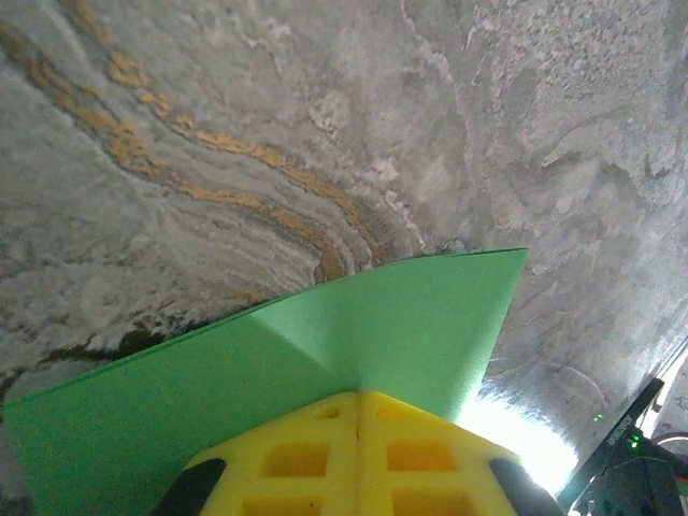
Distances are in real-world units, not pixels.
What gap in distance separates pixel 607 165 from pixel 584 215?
1.8 cm

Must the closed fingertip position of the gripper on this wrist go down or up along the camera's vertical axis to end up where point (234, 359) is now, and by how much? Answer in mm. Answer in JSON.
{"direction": "up", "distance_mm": 19}

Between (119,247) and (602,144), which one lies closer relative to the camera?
(119,247)

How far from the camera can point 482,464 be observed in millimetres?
61

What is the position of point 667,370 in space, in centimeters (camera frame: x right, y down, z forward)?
(36.8, 12.9, 48.2)

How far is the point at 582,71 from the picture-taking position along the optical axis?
10.2 cm

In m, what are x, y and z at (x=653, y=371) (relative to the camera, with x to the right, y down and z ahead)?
(0.296, 0.110, 0.406)

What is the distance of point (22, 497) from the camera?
5.4 centimetres

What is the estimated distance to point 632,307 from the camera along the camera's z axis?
0.24m

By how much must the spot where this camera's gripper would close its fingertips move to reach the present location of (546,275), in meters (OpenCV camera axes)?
(0.064, -0.029, 0.045)

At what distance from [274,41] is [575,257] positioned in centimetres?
13.5

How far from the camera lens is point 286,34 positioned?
5.3 cm

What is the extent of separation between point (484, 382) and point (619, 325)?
5.72 inches

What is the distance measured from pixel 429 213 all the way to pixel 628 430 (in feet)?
1.40

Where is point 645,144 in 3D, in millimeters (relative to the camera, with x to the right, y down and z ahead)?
(107, -41, 151)

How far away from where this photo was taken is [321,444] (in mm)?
70

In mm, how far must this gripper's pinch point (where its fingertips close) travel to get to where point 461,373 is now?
42

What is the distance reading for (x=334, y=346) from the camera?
80mm

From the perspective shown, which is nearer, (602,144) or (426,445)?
(426,445)

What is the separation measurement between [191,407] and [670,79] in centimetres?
17.5

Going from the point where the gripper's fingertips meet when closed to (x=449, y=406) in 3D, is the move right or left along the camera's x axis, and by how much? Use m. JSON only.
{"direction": "right", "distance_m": 0.029}

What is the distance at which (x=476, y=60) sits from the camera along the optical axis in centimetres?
7.7

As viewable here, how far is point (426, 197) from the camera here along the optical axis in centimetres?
8.2

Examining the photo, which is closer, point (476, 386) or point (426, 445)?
point (426, 445)

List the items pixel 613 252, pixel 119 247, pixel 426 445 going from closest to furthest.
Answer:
pixel 119 247, pixel 426 445, pixel 613 252

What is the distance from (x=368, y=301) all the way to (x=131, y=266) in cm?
4.4

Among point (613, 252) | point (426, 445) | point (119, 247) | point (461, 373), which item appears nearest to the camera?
point (119, 247)
